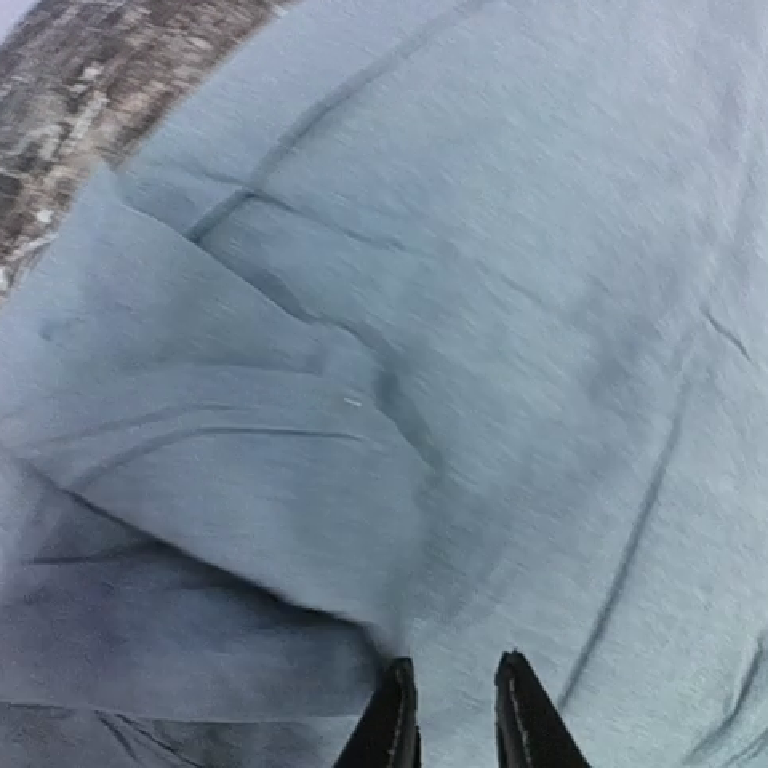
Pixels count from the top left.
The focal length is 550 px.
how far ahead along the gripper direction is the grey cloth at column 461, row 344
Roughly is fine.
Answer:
5 in.
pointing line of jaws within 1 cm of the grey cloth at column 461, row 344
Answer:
no
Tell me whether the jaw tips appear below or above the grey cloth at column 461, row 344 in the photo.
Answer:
Below.
